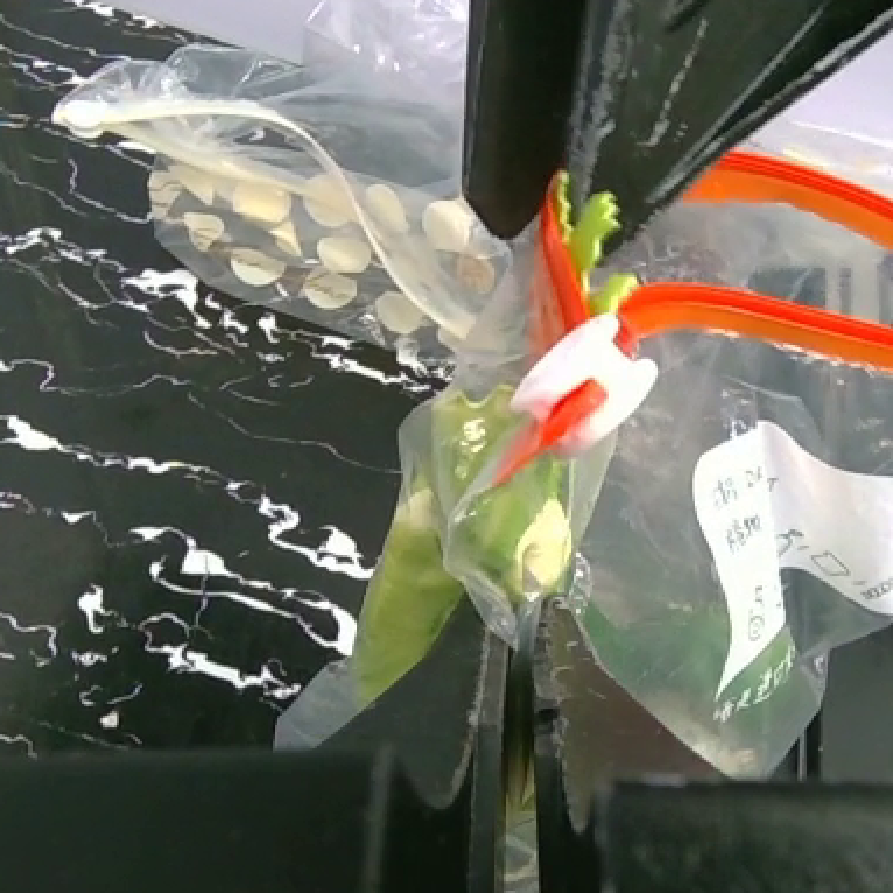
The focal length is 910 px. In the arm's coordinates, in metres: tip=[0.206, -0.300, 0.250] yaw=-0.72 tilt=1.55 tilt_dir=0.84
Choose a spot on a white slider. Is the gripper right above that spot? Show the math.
White slider: at (588, 357)
Spot straight below the gripper: (525, 618)
Gap right in the picture ≈ -0.004 m
Gap up in the picture ≈ 0.002 m
Picture right, in the arm's axes = (cos(yaw), sin(yaw)) = (cos(-0.72), sin(-0.72)) = (0.752, -0.659)
Picture up, in the arm's axes = (-sin(yaw), cos(yaw)) = (0.659, 0.752)
Move = gap right × picture right + gap up × picture up = -0.004 × (0.752, -0.659) + 0.002 × (0.659, 0.752) = (-0.002, 0.004) m
Target = tip + move = (0.206, -0.300) + (-0.002, 0.004) = (0.204, -0.296) m
Distance to move = √((-0.002)² + 0.004²) = 0.004 m
Lined up (within 0.02 m)? 0.004 < 0.02, so yes
